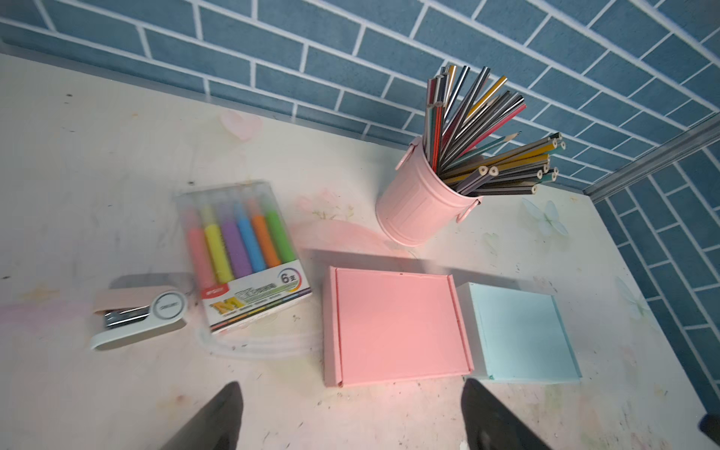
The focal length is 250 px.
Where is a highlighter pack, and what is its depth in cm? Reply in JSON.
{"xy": [251, 278], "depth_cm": 25.3}
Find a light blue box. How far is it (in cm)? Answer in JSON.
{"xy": [521, 349], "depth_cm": 30.6}
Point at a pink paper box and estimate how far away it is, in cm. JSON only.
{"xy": [393, 327], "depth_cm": 25.9}
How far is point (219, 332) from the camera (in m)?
0.226
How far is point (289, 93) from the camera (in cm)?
38.5
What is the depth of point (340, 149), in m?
0.396
